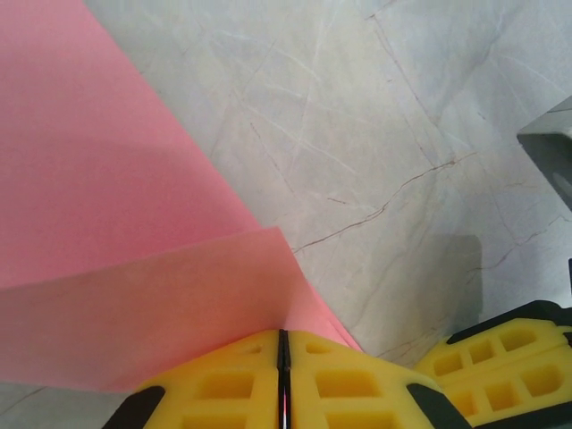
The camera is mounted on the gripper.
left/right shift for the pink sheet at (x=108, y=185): left 3.9 centimetres
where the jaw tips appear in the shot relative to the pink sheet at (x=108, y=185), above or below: below
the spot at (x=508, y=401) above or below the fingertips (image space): below
